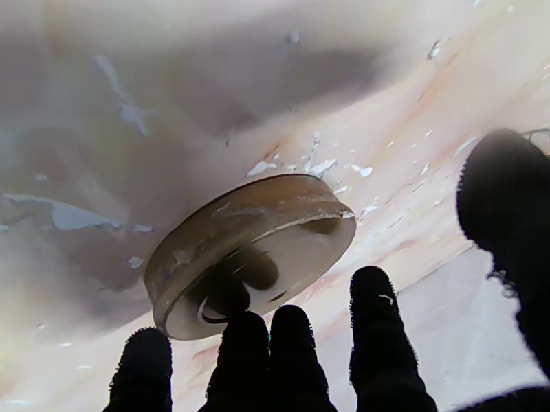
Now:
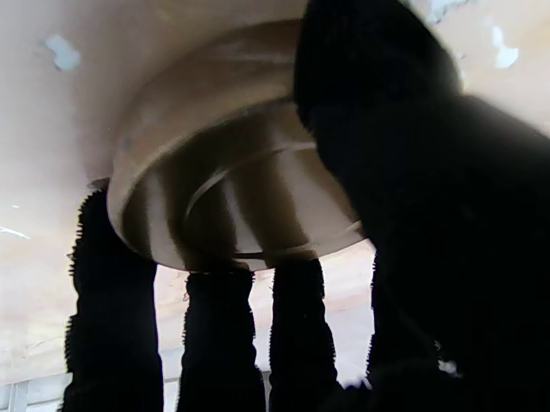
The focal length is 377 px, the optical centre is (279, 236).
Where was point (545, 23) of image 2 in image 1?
[378, 153]
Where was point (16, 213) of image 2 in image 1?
[89, 353]
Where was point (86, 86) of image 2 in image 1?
[143, 270]
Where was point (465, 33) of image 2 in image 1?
[338, 173]
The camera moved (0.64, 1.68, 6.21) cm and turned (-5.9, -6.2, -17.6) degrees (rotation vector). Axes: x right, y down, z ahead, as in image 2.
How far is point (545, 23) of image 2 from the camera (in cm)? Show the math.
In image 1: (378, 153)
Lens distortion: small
Without the rotation = (378, 153) rotated by (5.9, 6.2, 17.6) degrees = (454, 151)
Disparity in y = 151 - 23 = 128 px
Pixels from centre = 151 - 236 = -85 px
Depth = (focal length * move down - pixels from centre * move ahead) / disparity = (377 * 1.68 - (-85) * 6.21) / 128 = (633.36 - (-527.85)) / 128 = 1161.21 / 128 = 9.1 cm
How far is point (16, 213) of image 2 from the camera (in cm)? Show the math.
In image 1: (89, 353)
Lens distortion: small
Without the rotation = (89, 353) rotated by (5.9, 6.2, 17.6) degrees = (121, 255)
Disparity in x = 121 - 16 = 105 px
Pixels from centre = 121 - 279 = -158 px
Depth = (focal length * move right - pixels from centre * move ahead) / disparity = (377 * 0.64 - (-158) * 6.21) / 105 = (241.28 - (-981.18)) / 105 = 1222.46 / 105 = 11.6 cm
